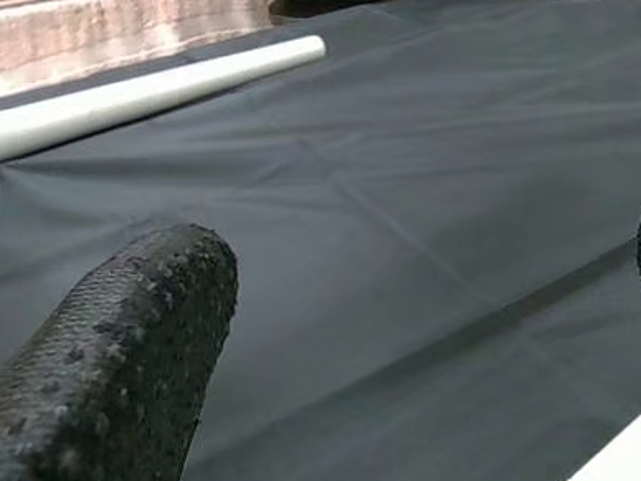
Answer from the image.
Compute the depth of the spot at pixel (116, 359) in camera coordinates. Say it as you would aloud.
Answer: sixty-eight millimetres
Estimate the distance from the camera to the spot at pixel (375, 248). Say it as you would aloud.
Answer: three hundred sixty-six millimetres
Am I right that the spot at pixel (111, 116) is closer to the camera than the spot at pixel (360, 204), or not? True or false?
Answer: false
